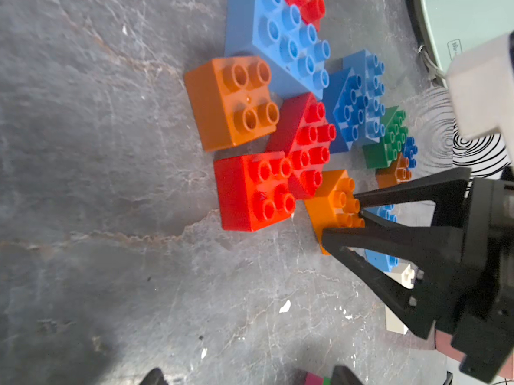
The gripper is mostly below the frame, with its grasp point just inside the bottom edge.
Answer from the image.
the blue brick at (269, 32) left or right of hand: Right
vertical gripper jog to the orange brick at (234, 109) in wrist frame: 69mm up
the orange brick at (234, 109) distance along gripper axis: 61mm
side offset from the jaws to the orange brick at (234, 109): 5mm to the left
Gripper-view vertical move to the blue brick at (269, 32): Up
